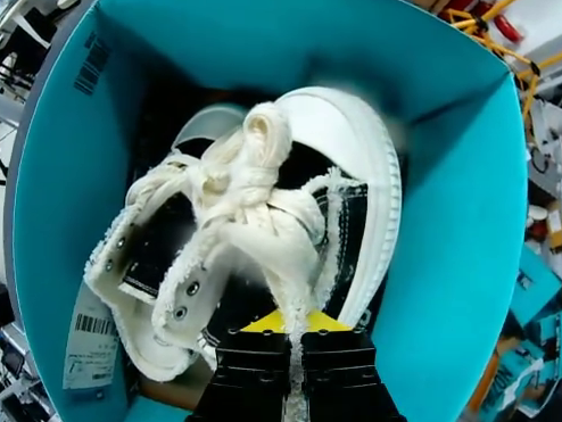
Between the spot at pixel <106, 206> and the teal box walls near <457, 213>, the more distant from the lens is the spot at pixel <106, 206>.
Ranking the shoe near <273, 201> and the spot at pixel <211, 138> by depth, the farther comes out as the spot at pixel <211, 138>.
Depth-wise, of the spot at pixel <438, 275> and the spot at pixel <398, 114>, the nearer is the spot at pixel <438, 275>.
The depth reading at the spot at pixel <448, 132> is 6.0 inches.
